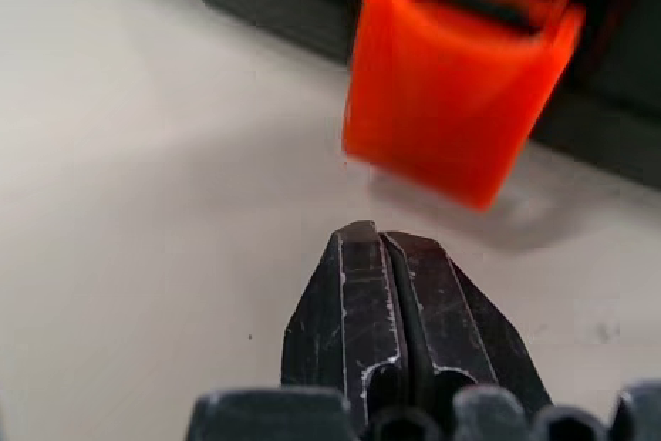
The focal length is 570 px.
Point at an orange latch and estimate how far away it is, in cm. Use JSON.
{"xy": [457, 73], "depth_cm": 7.3}
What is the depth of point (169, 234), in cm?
11.1
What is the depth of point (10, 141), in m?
0.12
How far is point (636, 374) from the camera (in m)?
0.09
